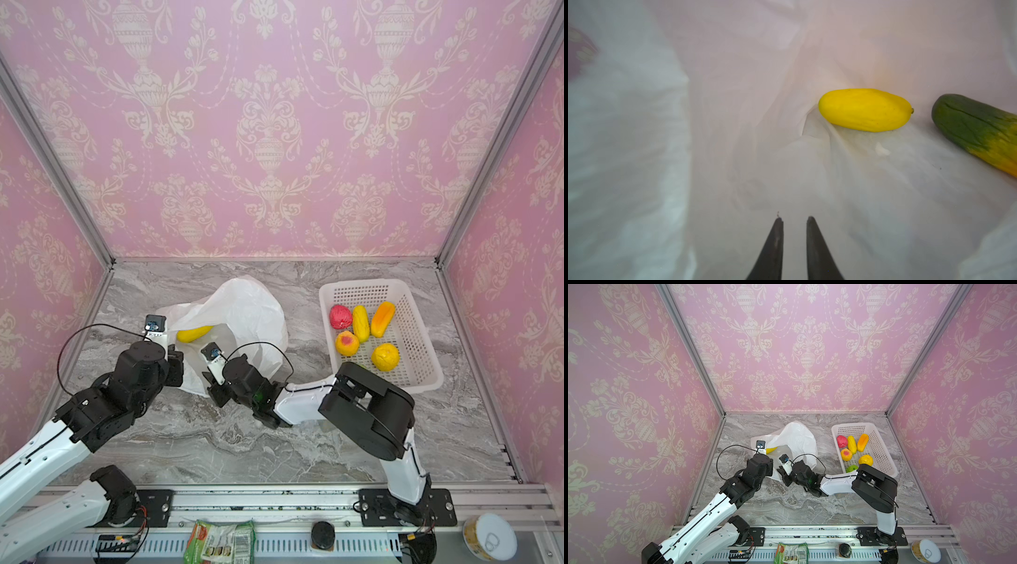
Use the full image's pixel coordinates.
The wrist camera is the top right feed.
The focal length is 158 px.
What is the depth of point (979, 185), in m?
0.172
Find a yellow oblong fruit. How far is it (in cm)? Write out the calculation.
Position in the image: (864, 109)
Opposite edges: (818, 103), (911, 115)
Size in the image = √((911 - 818)² + (115 - 103)²) = 94 px
Physical size ≈ 11.5 cm
Distance = focal length × physical size / size in the image = 158 × 11.5 / 94 = 19.3 cm
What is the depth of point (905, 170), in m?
0.190
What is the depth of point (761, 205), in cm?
18.0
